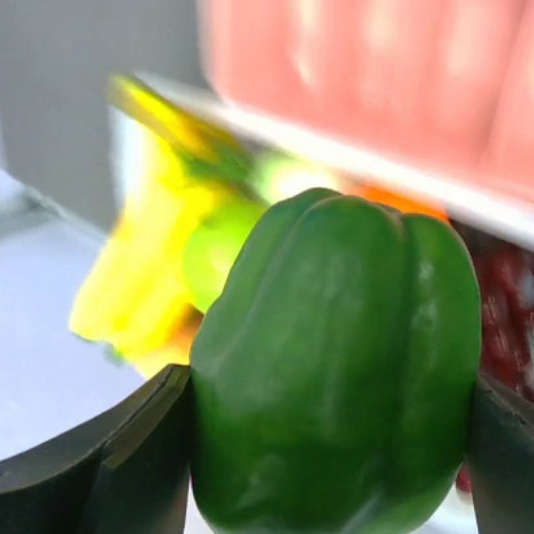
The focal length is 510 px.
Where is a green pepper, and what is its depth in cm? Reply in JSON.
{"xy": [337, 344], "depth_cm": 10.8}
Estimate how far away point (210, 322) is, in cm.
12.8
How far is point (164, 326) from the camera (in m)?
0.359
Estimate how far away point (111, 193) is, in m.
0.550
